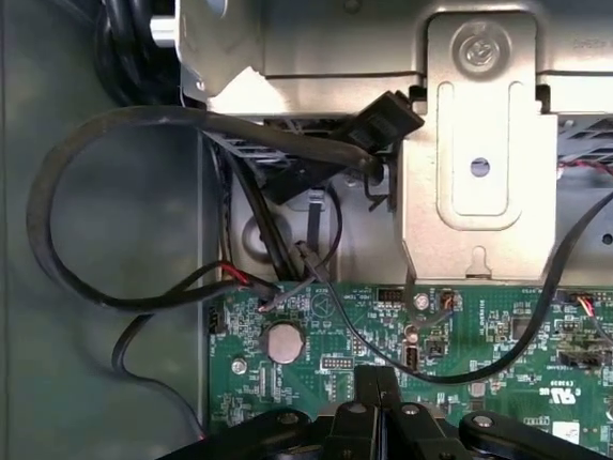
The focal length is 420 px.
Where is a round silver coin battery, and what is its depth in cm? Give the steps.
Location: (284, 341)
Endpoints: (267, 356), (299, 325)
Span in the image = √((299 − 267)² + (356 − 325)²) = 45 px
Physical span ≈ 2.3 cm
Distance from the camera = focal length × physical span ÷ span in the image = 420 × 2.3 ÷ 45 = 21.5 cm
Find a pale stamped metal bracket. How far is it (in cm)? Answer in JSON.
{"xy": [477, 161], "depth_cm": 13.3}
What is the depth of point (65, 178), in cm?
12.3
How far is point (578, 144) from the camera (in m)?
0.17
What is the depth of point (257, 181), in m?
0.22
